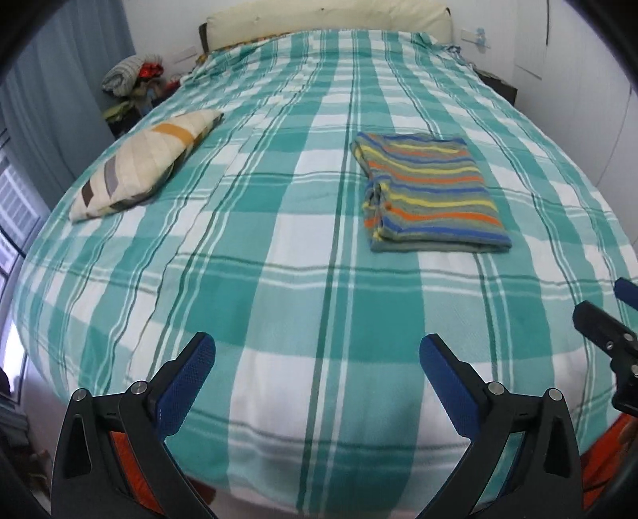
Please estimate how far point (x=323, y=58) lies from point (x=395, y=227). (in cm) 127.2
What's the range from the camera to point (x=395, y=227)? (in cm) 26.3
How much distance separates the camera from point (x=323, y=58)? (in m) 0.974
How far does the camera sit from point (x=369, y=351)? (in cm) 21.3
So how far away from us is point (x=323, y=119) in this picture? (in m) 0.490
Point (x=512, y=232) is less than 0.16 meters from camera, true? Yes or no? No
